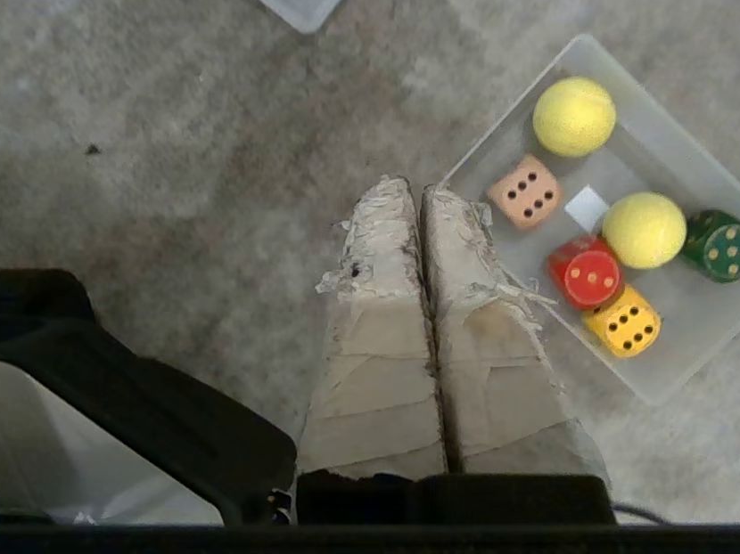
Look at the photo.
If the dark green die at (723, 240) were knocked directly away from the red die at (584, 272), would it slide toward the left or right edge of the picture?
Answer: right
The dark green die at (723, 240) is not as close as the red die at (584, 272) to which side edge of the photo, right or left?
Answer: left
